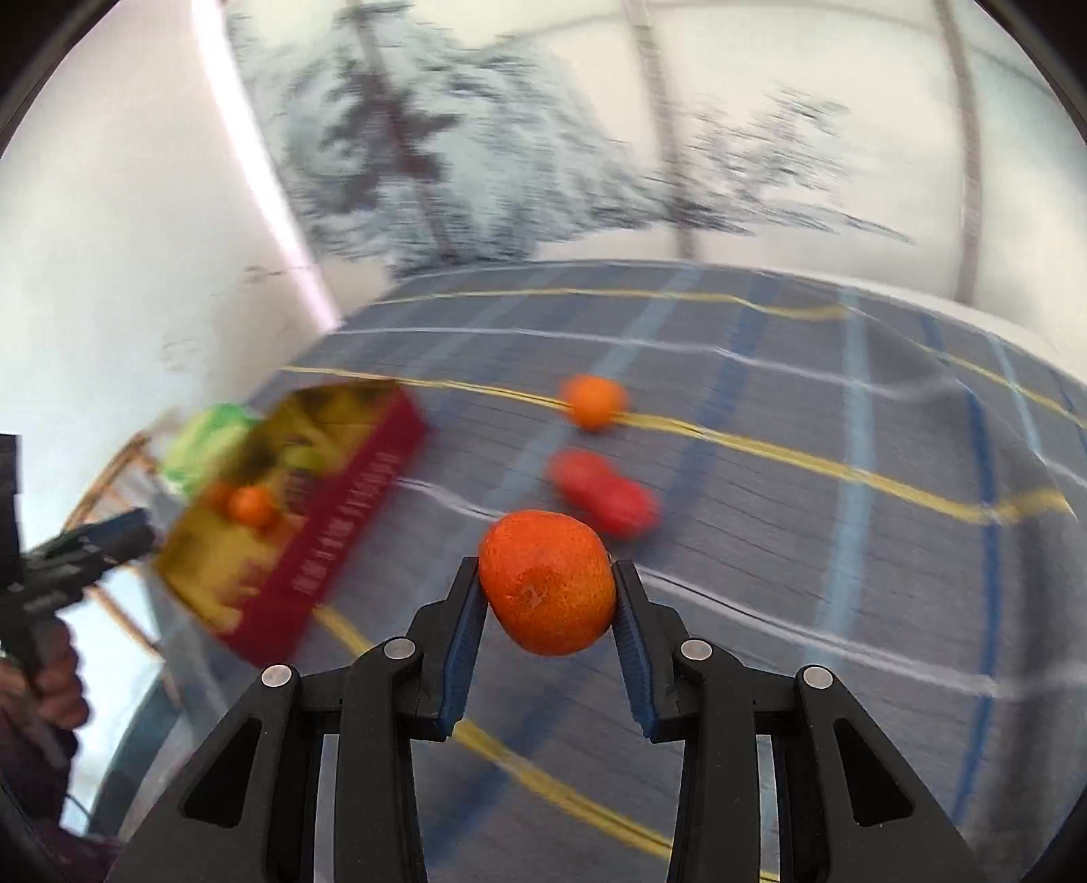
- Determine whether the mandarin is narrower than 1.6 cm. Write 1 for yes and 0 for no.
= 0
- Please tell me whether the tray or the mandarin is farther from the camera.
= tray
